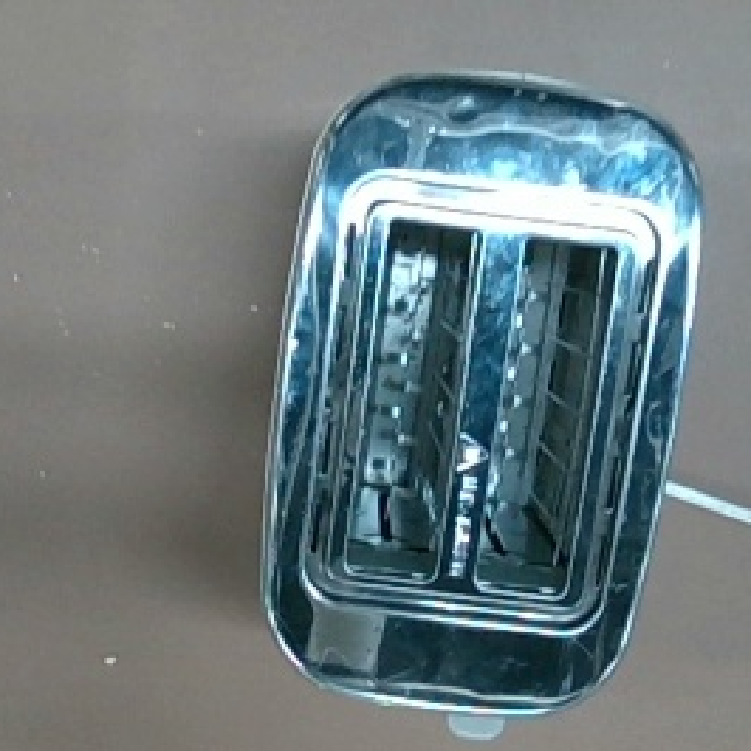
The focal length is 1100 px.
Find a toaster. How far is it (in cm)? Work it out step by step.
Pixel: (481, 422)
Opposite edges: (276, 385), (676, 416)
Size in the image = √((676 − 276)² + (416 − 385)²) = 401 px
Actual size ≈ 15.4 cm
Distance = focal length × actual size ÷ size in the image = 1100 × 15.4 ÷ 401 = 42.2 cm
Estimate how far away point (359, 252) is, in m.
0.409
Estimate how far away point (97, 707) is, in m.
0.624
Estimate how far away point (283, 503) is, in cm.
42.6
